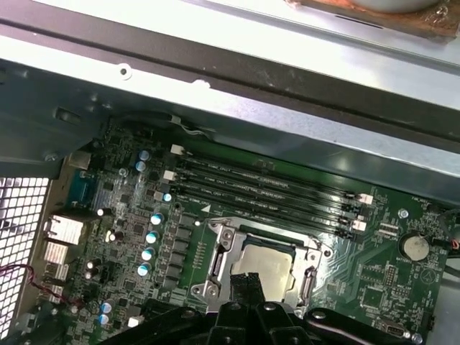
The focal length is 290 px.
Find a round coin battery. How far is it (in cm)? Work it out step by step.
Pixel: (415, 248)
Edge pixels: (403, 235), (425, 257)
Span in the image = √((425 − 403)² + (257 − 235)²) = 31 px
Real span ≈ 2.3 cm
Depth = focal length × real span / span in the image = 290 × 2.3 / 31 = 21.5 cm
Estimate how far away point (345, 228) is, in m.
0.223
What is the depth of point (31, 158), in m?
0.154
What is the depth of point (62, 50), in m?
0.082
